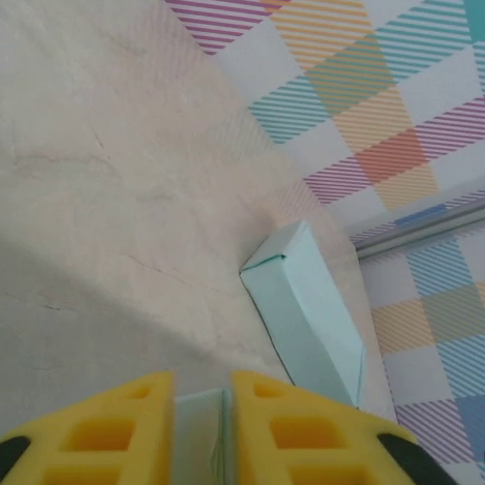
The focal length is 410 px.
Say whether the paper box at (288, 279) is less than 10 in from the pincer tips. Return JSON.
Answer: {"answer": true}
